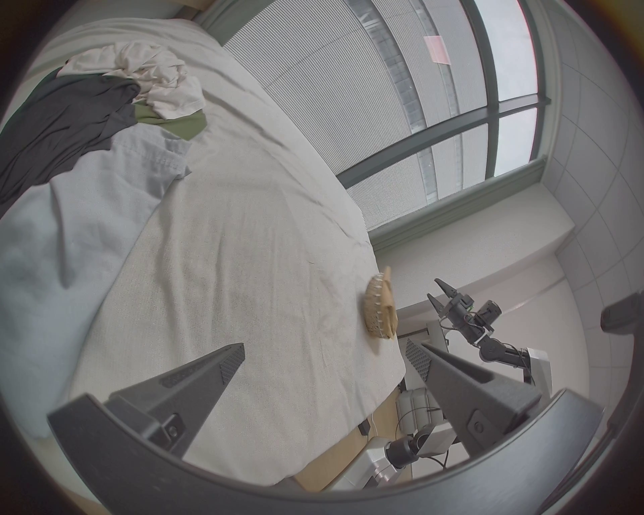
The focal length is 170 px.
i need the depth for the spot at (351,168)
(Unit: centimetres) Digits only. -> 140.1
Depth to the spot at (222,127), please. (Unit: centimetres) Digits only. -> 32.8
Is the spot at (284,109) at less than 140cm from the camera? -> yes
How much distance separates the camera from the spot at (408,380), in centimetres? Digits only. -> 191.0
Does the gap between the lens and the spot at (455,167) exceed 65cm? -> yes
